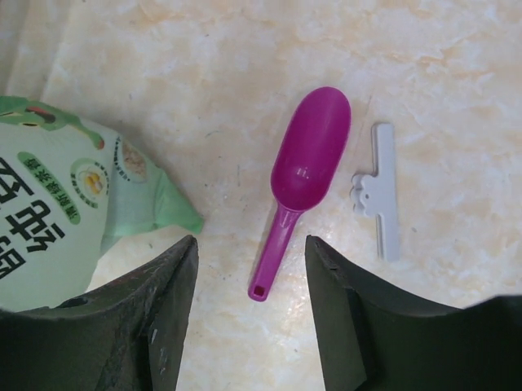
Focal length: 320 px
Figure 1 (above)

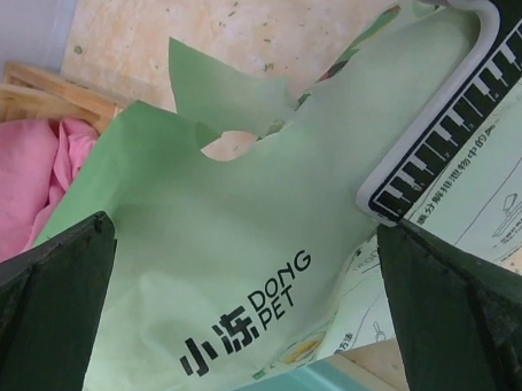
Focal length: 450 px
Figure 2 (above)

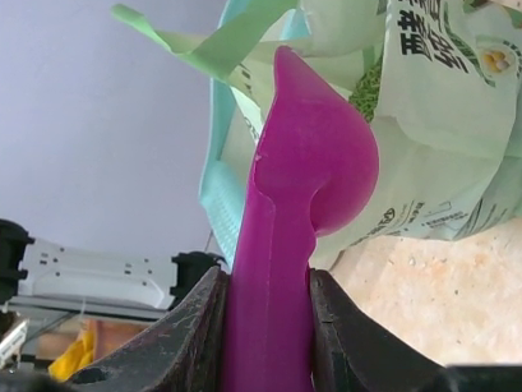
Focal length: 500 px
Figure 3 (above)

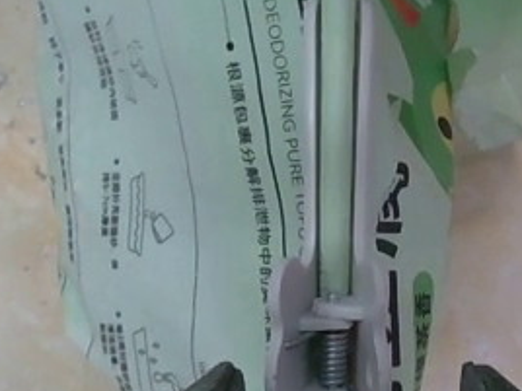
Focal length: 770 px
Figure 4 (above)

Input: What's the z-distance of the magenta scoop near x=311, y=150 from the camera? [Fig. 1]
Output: 31.6 centimetres
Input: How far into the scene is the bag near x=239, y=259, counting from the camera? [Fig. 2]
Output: 13.9 centimetres
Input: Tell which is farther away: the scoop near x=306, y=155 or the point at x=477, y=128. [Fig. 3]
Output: the point at x=477, y=128
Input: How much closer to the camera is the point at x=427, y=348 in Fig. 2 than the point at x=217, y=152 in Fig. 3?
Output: 67.8 centimetres
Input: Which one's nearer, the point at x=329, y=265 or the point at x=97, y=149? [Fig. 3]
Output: the point at x=329, y=265
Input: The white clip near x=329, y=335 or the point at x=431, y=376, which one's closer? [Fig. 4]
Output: the white clip near x=329, y=335
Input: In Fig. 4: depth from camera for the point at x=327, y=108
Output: 16.1 centimetres
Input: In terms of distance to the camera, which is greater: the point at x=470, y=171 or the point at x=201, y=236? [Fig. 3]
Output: the point at x=201, y=236
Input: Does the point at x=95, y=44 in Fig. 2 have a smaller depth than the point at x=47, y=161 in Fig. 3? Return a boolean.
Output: true
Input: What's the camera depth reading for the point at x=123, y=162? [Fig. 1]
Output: 28.4 centimetres
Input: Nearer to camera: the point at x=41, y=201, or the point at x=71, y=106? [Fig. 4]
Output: the point at x=71, y=106
